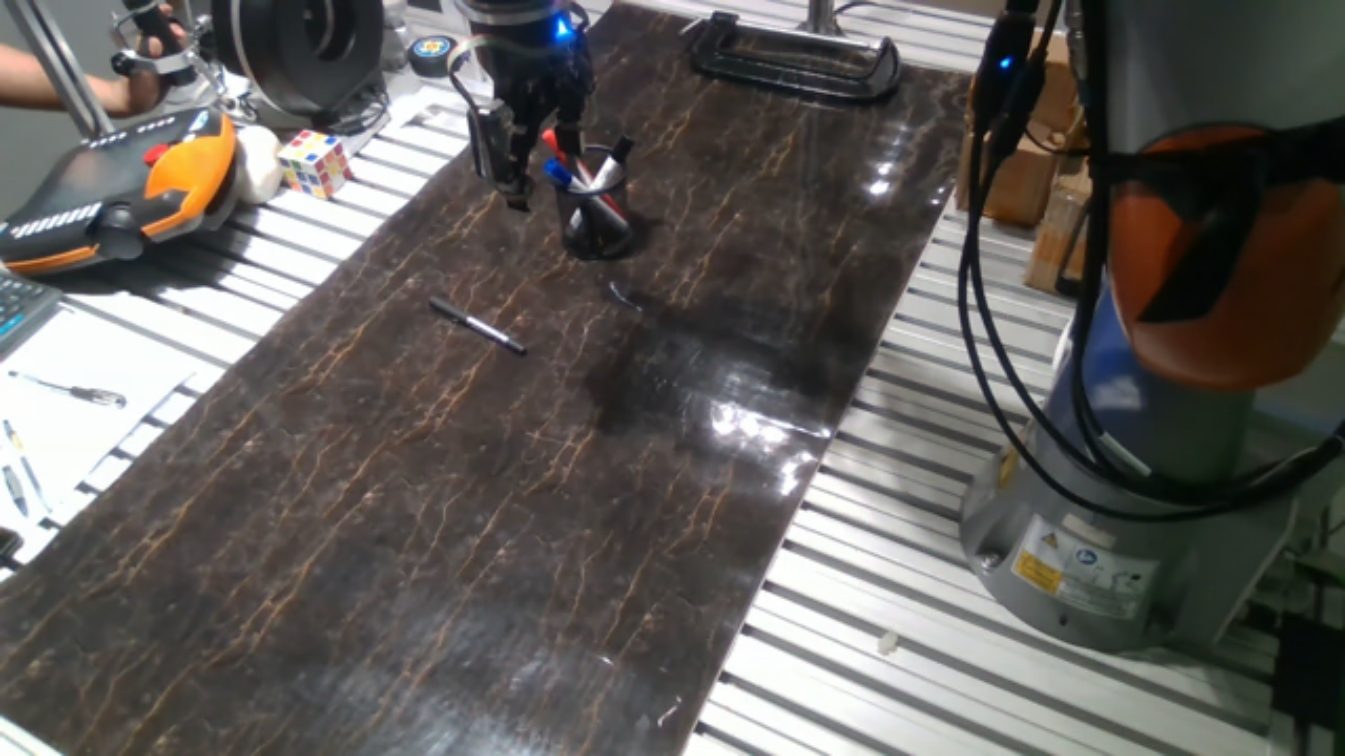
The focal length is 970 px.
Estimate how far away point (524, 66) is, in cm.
72.0
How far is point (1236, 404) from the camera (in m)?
0.507
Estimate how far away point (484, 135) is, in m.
0.736
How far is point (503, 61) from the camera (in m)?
0.719
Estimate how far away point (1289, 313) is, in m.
0.472
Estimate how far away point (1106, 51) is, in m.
0.490
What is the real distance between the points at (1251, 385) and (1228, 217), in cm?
9.2
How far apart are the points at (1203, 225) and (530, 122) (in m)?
0.485
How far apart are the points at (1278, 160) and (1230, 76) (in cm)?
4.5
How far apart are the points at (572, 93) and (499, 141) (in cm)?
9.9
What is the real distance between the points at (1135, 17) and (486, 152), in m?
0.460
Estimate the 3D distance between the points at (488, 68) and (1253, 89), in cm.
50.7
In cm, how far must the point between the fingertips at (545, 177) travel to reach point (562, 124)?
5.0
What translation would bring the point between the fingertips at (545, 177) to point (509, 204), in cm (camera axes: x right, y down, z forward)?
-2.4, 3.1, -3.9
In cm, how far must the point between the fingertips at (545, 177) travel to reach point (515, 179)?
5.9
